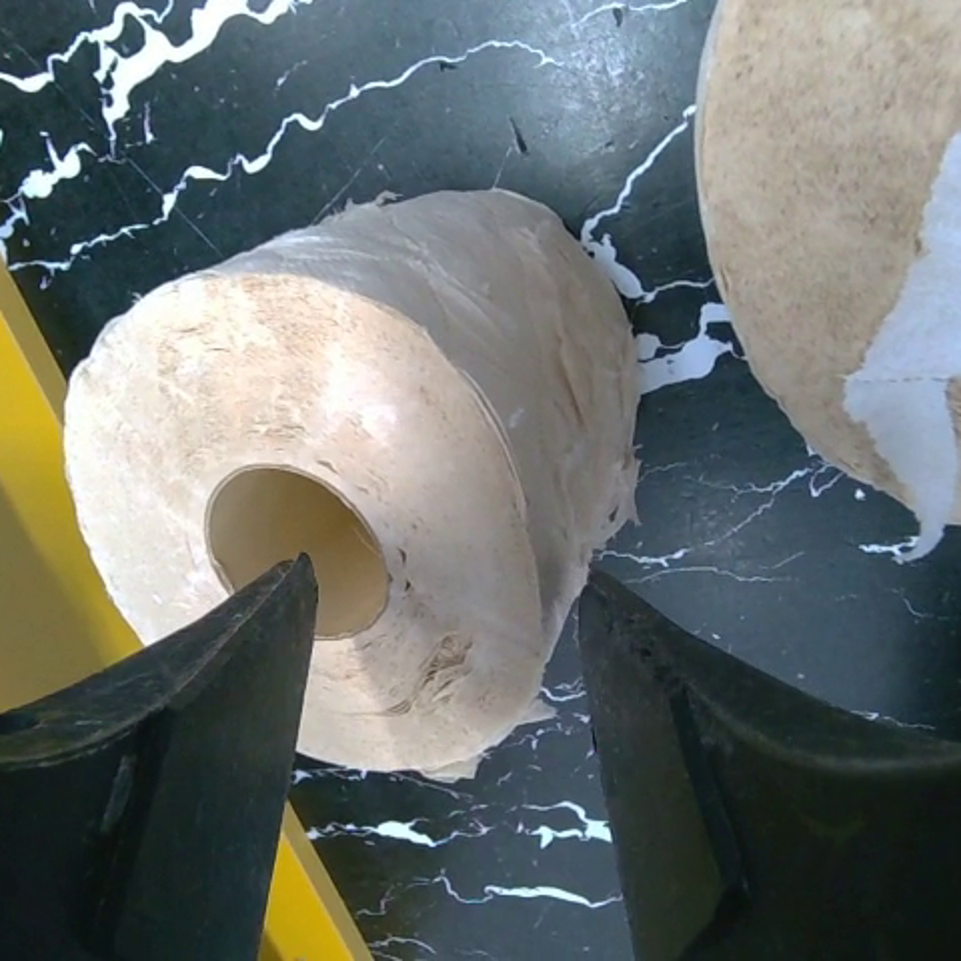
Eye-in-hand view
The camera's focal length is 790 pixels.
If the tan roll located at column 887, row 169 and the loose-sheet roll located at column 393, row 395 were accidentally swapped, on which side of the tan roll located at column 887, row 169 would the loose-sheet roll located at column 393, row 395 then be, left or right?
right

If the box drawn around the loose-sheet roll located at column 393, row 395 is expanded until it covers the tan roll located at column 887, row 169 too, which vertical edge of the box stays where it was, the right or left one?
left

